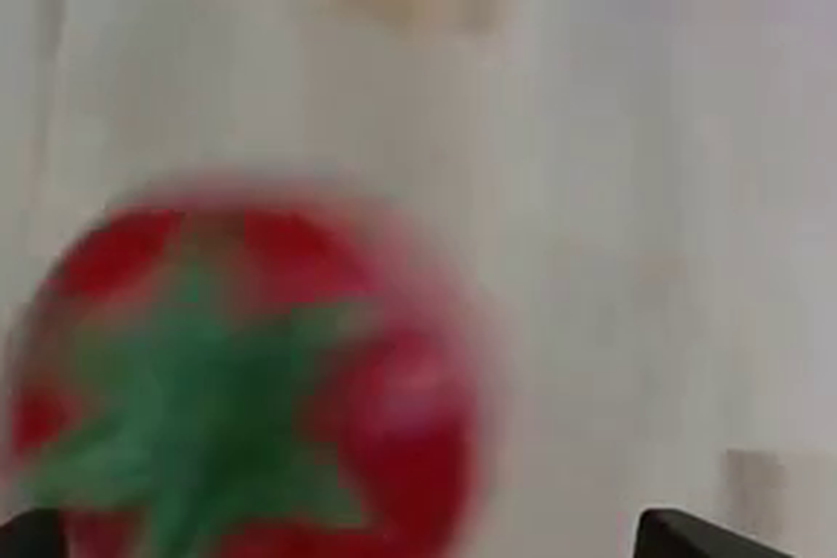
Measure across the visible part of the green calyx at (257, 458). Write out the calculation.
Physical size ≈ 4.1 cm
Opposite edges: (67, 374), (365, 506)
Apparent size = √((365 - 67)² + (506 - 374)²) = 326 px
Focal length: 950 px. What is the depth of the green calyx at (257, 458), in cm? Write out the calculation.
Distance from the camera = focal length × physical size / apparent size = 950 × 4.1 / 326 = 11.9 cm
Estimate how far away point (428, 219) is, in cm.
18.2
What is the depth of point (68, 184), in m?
0.182
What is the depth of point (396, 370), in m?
0.117
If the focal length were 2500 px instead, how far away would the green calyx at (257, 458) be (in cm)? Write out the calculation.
Distance from the camera = focal length × physical size / apparent size = 2500 × 4.1 / 326 = 31.4 cm
